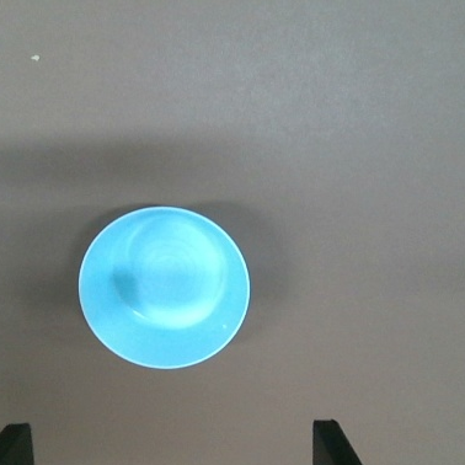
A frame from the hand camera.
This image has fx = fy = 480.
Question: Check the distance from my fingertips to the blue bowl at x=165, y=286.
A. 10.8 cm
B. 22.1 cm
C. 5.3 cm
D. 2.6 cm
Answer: B. 22.1 cm

